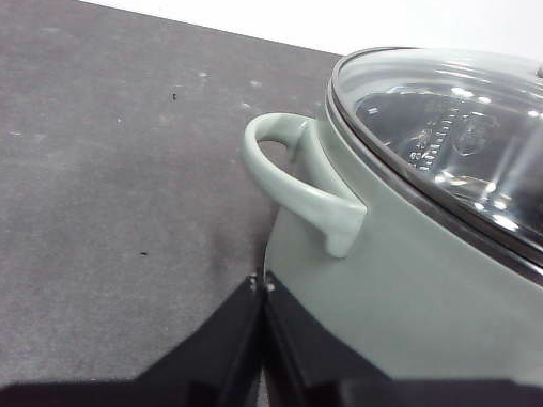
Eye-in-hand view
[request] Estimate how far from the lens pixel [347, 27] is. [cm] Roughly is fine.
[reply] Maybe 76 cm.
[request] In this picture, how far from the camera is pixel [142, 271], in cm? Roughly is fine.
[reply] Maybe 29 cm.
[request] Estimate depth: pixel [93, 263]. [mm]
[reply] That's 288 mm.
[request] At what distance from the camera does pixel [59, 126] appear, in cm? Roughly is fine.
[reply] That's 40 cm.
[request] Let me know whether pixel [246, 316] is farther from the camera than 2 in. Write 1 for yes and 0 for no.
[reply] 1
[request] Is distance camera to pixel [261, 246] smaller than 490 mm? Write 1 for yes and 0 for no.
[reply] 1
